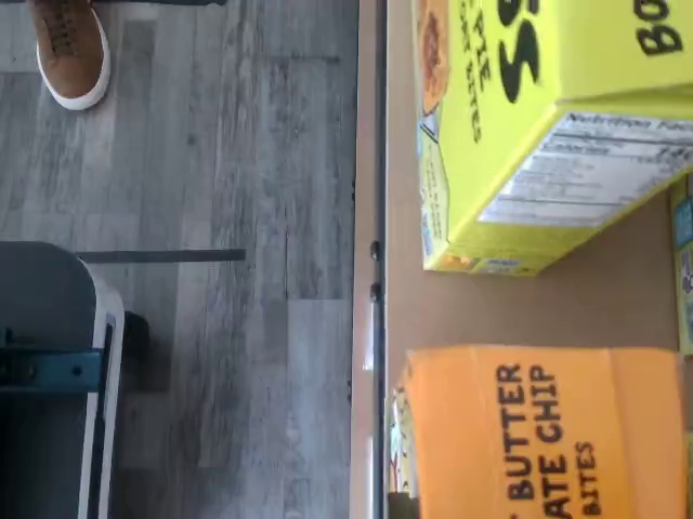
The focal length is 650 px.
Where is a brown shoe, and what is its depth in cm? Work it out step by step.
Position in the image: (73, 54)
Edge pixels: (37, 58), (107, 46)
Apparent size = √((107 − 37)² + (58 − 46)²) = 71 px
Physical size ≈ 11.0 cm
Depth = focal length × physical size ÷ apparent size = 650 × 11.0 ÷ 71 = 100.7 cm
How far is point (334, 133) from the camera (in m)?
1.084
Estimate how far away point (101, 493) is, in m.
0.683
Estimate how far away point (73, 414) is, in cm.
64.8
